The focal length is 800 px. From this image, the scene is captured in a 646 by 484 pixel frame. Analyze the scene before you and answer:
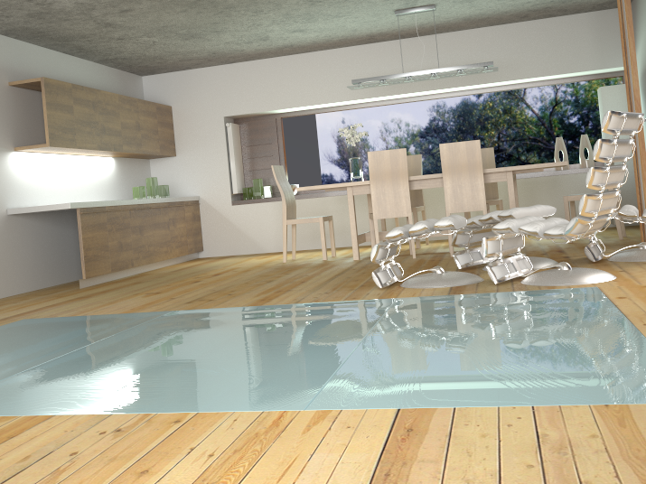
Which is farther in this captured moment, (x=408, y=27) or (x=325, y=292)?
(x=408, y=27)

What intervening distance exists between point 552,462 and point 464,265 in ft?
13.8

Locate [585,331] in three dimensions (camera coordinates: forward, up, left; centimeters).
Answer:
(333, -36, -105)

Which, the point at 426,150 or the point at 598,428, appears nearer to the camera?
the point at 598,428

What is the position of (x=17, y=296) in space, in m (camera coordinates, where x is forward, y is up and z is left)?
(7.10, -0.50, 2.75)

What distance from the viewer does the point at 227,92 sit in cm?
1010

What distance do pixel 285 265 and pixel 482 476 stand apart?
6132 mm

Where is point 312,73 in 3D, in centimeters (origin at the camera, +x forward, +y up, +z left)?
(986, 209, 13)

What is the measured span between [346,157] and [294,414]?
316 inches

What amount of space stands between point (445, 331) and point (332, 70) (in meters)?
6.72

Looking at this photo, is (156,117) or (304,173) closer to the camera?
(156,117)

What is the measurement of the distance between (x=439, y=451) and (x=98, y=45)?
283 inches

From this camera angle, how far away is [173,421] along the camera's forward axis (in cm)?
246

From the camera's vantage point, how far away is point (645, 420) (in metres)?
2.12

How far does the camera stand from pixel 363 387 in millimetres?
2691

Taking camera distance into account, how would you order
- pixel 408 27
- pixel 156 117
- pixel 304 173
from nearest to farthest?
pixel 408 27, pixel 156 117, pixel 304 173

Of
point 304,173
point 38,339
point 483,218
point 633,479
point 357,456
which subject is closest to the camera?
point 633,479

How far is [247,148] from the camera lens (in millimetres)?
10482

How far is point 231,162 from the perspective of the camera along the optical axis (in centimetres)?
1018

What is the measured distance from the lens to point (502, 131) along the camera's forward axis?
9.86 metres

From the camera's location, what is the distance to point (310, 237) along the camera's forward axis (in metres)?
10.0

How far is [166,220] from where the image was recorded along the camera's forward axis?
9225 millimetres

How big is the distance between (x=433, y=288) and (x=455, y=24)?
4.87 m
